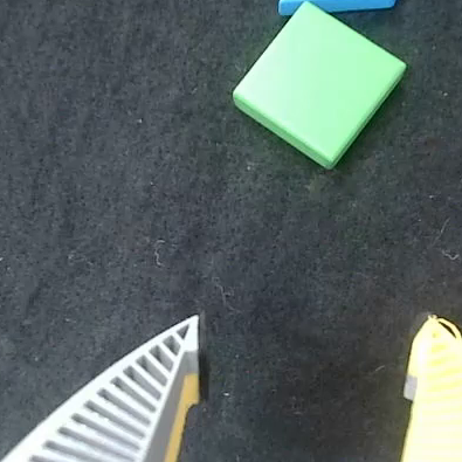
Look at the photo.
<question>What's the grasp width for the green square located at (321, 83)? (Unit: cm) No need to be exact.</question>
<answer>4 centimetres</answer>
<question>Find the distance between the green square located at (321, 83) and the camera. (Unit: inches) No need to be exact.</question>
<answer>6 inches</answer>
